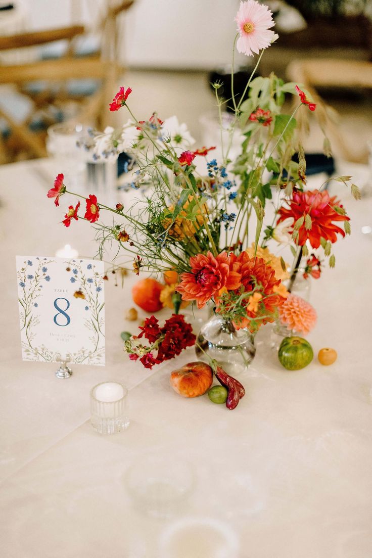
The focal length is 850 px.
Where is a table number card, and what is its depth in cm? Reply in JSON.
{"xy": [62, 309], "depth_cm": 128.1}
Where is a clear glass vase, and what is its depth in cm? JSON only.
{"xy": [225, 344], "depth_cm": 131.5}
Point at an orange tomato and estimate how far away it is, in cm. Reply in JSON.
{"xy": [192, 379], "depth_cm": 127.7}
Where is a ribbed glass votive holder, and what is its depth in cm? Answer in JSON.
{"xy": [109, 408], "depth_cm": 121.0}
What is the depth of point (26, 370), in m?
1.35
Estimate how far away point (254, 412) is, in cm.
127.7
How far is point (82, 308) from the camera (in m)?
1.27
